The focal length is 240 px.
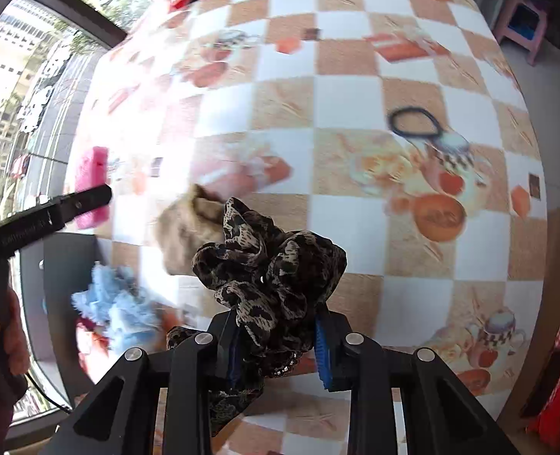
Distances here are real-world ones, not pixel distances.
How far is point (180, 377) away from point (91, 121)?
0.51m

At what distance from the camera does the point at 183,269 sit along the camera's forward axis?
0.667 ft

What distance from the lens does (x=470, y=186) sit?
15.9cm

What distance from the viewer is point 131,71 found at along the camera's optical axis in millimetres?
300

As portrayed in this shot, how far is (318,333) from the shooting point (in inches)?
3.26

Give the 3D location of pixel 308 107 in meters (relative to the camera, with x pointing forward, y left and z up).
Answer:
(0.205, -0.028, 0.116)

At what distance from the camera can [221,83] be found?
0.779 ft

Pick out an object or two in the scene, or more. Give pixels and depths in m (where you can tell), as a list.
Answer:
- black hair tie (416, 122)
- leopard-print scrunchie (266, 278): 0.097 m

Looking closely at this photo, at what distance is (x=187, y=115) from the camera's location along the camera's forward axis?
247 mm

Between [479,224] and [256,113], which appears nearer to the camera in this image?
[479,224]

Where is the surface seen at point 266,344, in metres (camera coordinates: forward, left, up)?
(0.082, 0.005, -0.044)

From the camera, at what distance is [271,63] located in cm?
22.1

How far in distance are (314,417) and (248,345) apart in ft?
0.59

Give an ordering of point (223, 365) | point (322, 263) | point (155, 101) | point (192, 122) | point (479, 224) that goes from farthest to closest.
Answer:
1. point (155, 101)
2. point (192, 122)
3. point (479, 224)
4. point (322, 263)
5. point (223, 365)

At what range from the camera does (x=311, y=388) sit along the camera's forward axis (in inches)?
7.28

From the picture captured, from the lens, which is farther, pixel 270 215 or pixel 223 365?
pixel 270 215

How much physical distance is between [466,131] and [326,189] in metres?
0.15

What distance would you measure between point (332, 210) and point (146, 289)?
0.749 ft
